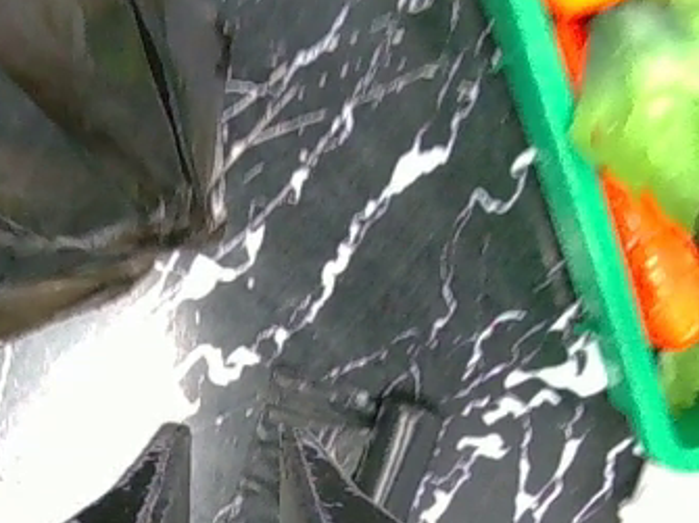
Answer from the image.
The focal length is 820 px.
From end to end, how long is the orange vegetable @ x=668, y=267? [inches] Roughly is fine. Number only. 3
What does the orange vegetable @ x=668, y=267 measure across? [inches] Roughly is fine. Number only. 1
